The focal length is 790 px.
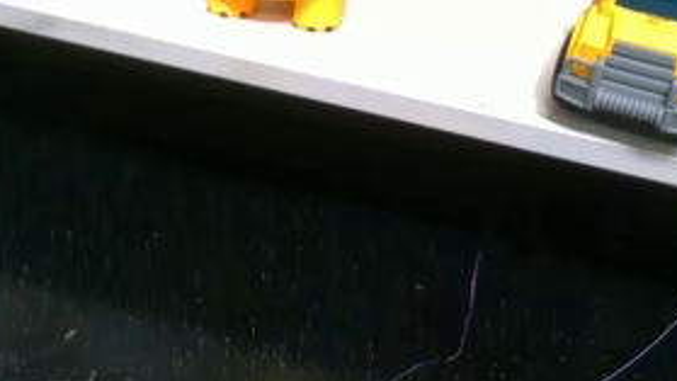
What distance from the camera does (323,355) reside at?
313 mm

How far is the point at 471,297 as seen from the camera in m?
0.34

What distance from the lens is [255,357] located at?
31.1 centimetres

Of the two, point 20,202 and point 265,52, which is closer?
point 265,52

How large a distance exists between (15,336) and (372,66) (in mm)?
174

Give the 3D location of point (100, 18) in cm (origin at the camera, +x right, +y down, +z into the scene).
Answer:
(-9.9, -7.3, 34.6)

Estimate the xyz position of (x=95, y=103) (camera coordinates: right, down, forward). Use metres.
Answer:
(-0.136, -0.050, 0.466)

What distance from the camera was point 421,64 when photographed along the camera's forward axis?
0.33 metres

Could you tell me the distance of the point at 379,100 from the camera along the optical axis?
309 millimetres

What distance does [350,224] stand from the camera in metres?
0.38

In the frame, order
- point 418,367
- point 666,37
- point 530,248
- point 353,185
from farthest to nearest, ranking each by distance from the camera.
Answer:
point 353,185
point 530,248
point 418,367
point 666,37

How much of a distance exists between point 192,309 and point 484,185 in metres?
0.17

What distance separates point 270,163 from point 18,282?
0.14 metres

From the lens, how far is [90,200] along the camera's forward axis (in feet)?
1.28

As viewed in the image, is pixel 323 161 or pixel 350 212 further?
pixel 323 161

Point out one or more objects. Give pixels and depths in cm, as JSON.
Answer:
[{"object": "yellow truck", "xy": [651, 27], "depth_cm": 26.8}]

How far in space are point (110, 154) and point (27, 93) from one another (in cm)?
8.2

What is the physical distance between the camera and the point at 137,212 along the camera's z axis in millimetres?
384
